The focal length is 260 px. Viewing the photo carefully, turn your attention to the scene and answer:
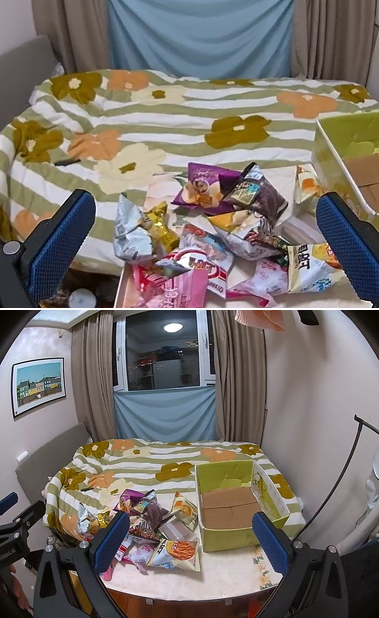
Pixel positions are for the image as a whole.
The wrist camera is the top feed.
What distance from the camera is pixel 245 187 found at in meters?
0.46

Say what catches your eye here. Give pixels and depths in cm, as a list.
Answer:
- pink bag (171, 304): 31.6 cm
- striped flower blanket (191, 122): 112.6 cm
- purple bag (203, 185): 48.5 cm

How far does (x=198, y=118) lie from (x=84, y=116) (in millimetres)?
551

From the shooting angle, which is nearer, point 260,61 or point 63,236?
point 63,236

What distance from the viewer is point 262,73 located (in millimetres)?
1692

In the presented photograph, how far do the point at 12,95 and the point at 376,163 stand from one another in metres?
1.52

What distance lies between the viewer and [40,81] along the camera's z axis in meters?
1.33

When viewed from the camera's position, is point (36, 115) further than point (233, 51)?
No

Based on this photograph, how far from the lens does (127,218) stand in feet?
1.25

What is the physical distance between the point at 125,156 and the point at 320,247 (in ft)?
2.61

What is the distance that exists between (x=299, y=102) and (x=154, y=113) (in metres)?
0.67

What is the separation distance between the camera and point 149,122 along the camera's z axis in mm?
1143

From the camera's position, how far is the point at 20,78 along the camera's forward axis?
116.1 centimetres

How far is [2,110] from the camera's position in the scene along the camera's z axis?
100.9 centimetres

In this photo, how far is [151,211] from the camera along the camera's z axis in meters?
0.48

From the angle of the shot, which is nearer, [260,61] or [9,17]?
[9,17]

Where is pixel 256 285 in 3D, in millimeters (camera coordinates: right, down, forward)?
(91, 192, 335)

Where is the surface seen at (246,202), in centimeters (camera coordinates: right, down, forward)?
(9.9, 8.6, 44.8)
